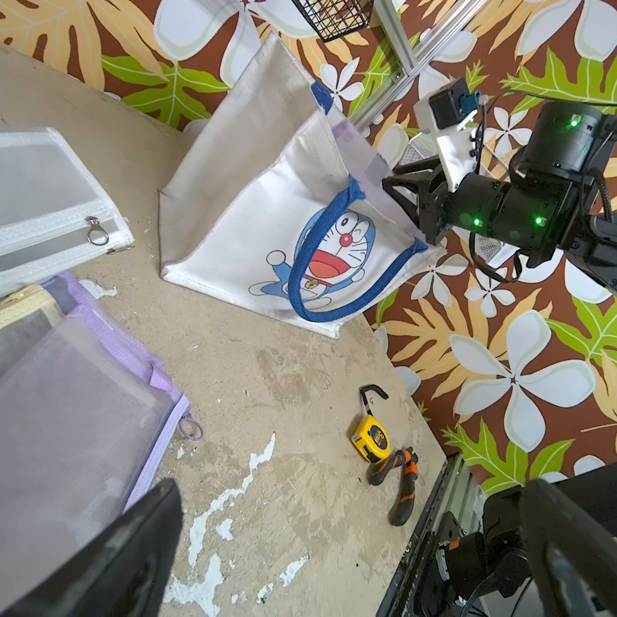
**Question:** Would a 9.7 centimeters slot accommodate the canvas bag at x=264, y=206 widthwise? True or false?
**Answer:** False

**Question:** What is the depth value of the canvas bag at x=264, y=206? I need it in centimeters. Roughly is fine.
**Answer:** The distance between the lens and the canvas bag at x=264, y=206 is 36 centimeters.

